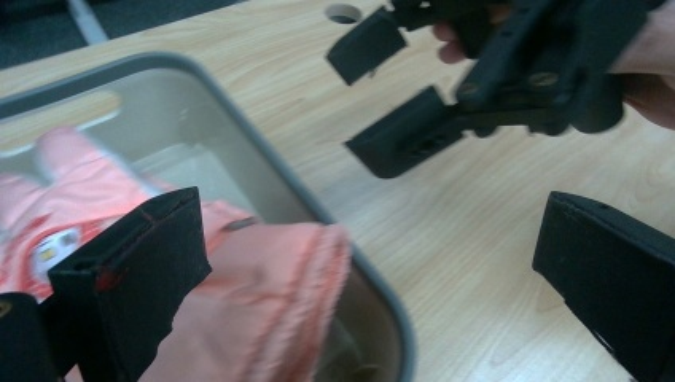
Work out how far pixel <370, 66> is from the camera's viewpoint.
0.195 meters

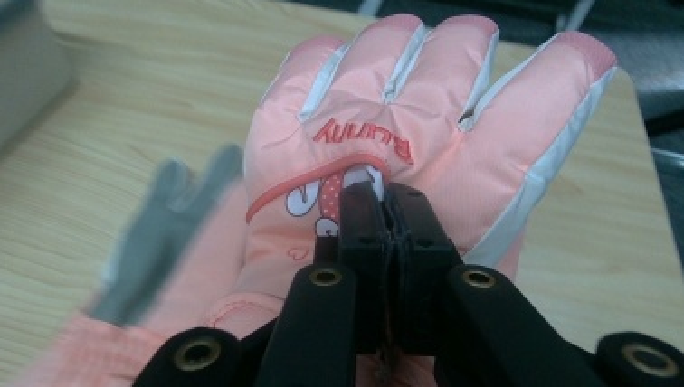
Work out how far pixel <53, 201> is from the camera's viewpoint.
0.279 meters

